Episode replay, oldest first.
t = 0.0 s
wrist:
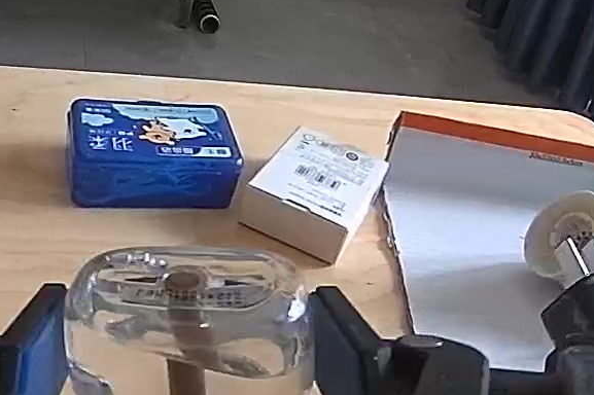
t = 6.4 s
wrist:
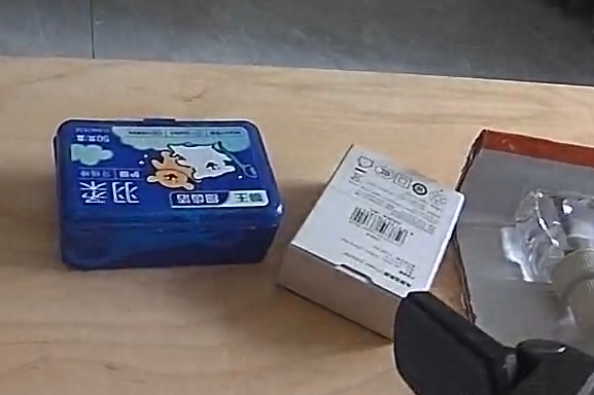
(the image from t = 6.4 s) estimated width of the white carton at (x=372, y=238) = 5.7 cm
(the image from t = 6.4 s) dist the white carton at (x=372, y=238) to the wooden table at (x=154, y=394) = 10.5 cm
